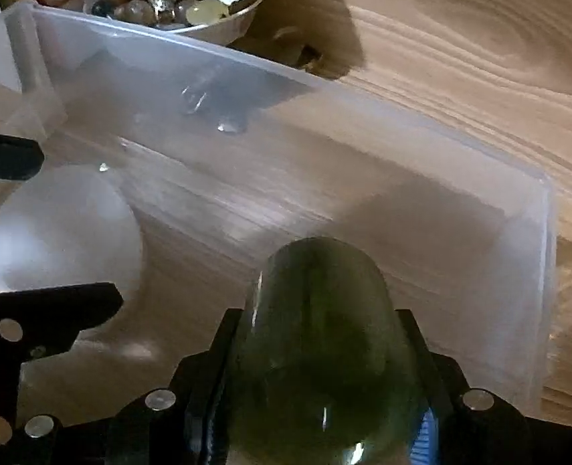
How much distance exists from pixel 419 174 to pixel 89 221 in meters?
0.122

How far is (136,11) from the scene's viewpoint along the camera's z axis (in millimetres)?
180

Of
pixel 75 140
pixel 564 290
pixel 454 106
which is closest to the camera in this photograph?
pixel 564 290

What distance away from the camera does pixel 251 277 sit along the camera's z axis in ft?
0.569

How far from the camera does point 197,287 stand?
170mm

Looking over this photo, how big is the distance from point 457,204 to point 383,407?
93mm

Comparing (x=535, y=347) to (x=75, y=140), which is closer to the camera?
(x=535, y=347)

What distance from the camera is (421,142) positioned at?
0.430 feet

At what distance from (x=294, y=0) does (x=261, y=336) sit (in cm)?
22.4

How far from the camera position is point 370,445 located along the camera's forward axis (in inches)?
3.04

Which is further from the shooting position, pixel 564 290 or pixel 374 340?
pixel 564 290

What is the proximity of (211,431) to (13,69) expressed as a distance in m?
0.203

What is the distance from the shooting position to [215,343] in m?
0.098

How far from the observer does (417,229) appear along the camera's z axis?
0.554 feet

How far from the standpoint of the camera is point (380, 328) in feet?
0.302

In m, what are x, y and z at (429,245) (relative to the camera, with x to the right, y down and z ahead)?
(0.062, 0.006, 0.172)

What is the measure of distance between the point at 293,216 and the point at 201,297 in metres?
0.056

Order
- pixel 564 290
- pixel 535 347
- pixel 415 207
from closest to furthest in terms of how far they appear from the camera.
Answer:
pixel 535 347
pixel 415 207
pixel 564 290

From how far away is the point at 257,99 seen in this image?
14.7cm

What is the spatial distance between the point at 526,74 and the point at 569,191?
79mm

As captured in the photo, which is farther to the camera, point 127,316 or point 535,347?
point 127,316

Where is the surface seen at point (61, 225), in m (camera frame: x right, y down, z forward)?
(-0.084, -0.002, 0.139)

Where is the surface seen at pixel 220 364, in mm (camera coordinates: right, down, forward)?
(-15, 30, 89)
